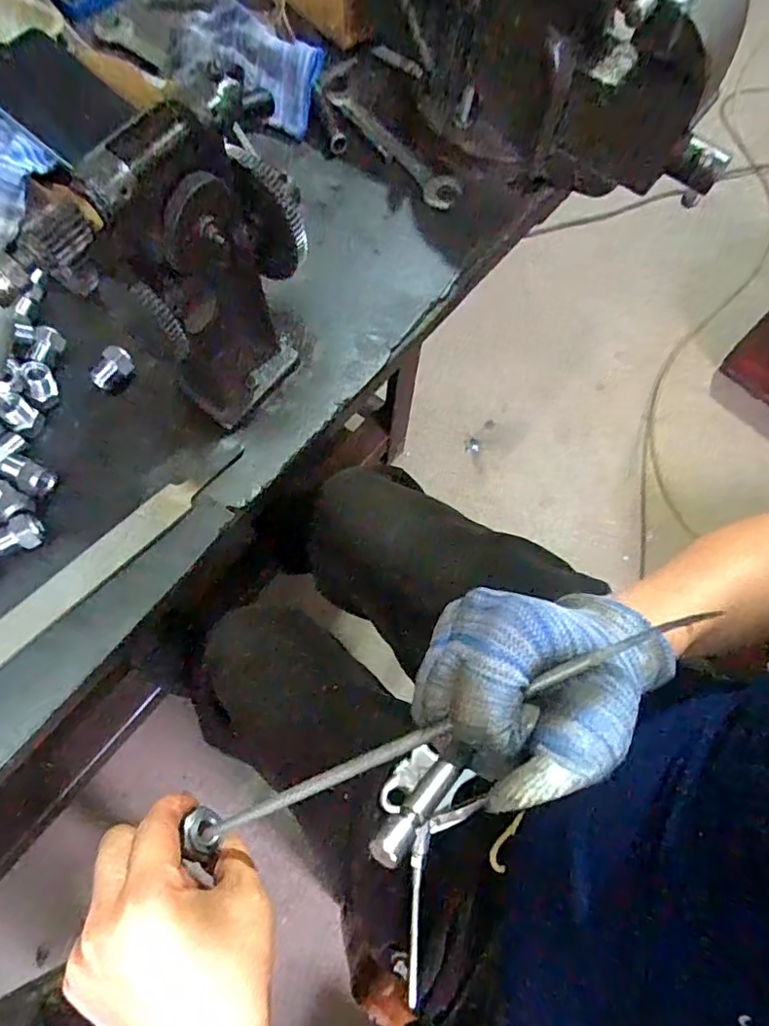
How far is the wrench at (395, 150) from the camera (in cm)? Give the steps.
Opposite edges: (328, 101), (456, 203)
Physical span across the line of sight ≈ 14.6 cm
Span in pixels = √((456 − 328)² + (203 − 101)²) = 164 px
Focal length ≈ 570 px
Distance = focal length × physical span / span in pixels = 570 × 14.6 / 164 = 50.7 cm
